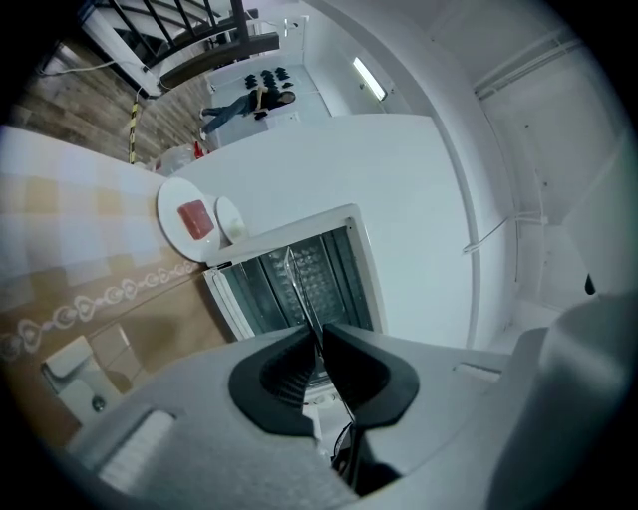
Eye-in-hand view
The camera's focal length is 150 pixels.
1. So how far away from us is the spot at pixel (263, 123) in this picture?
231.6 cm
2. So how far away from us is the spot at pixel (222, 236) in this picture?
31.4 cm
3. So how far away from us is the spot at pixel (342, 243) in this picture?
26.4 cm
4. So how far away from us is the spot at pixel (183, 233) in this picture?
18.3 cm
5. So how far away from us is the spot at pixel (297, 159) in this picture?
67.1 cm
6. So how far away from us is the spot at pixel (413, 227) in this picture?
78.4 cm
